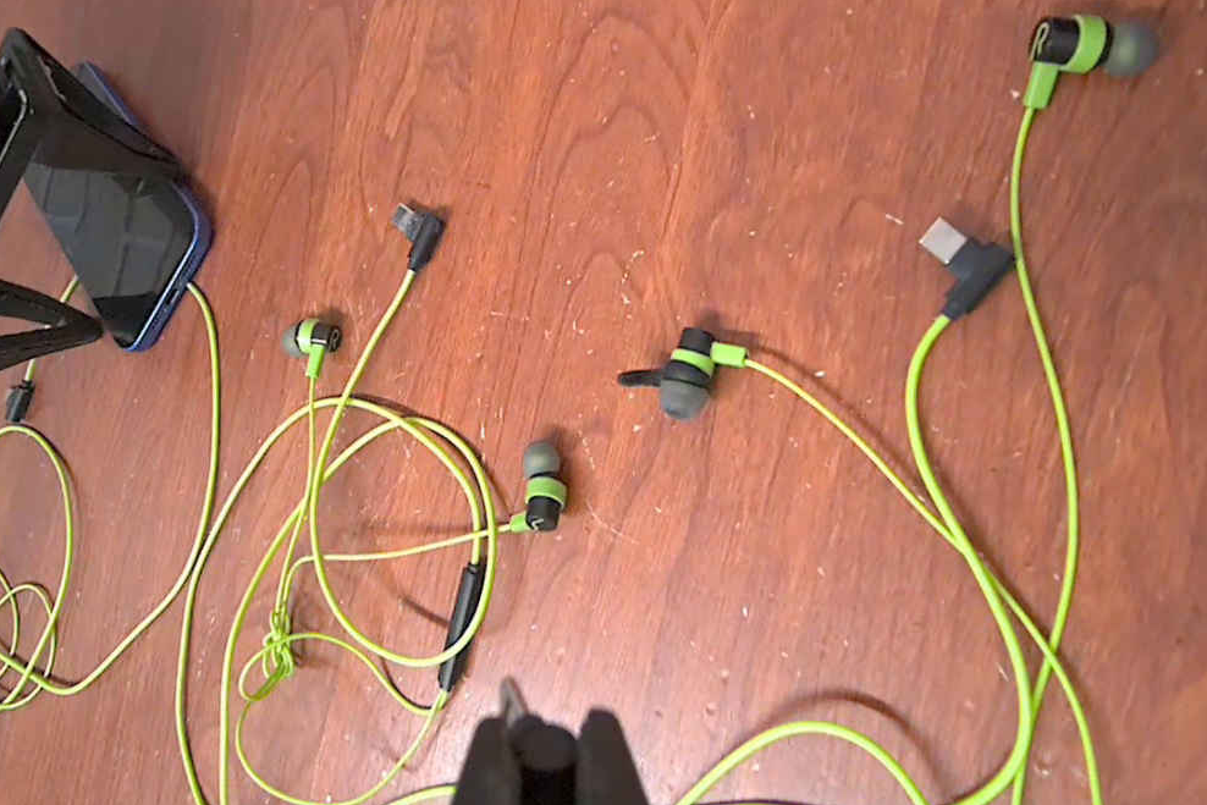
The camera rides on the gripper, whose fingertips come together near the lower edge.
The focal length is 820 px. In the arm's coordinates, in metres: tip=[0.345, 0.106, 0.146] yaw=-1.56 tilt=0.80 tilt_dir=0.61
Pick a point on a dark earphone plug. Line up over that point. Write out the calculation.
Dark earphone plug: at (545, 797)
Going straight down, the gripper lands at: (557, 767)
Error right in the image ≈ 0.007 m
Error up in the image ≈ 0.003 m
Image right, in the arm's axes = (cos(yaw), sin(yaw)) = (cos(-1.56), sin(-1.56)) = (0.011, -1.000)
Image up, in the arm's axes = (-sin(yaw), cos(yaw)) = (1.000, 0.011)
Move = error right × image right + error up × image up = 0.007 × (0.011, -1.000) + 0.003 × (1.000, 0.011) = (0.003, -0.007) m
New position = tip + move = (0.345, 0.106) + (0.003, -0.007) = (0.348, 0.099) m
Distance to move = √(0.003² + (-0.007)²) = 0.008 m
Lined up to begin with (within 0.02 m)? 0.008 < 0.02, so yes
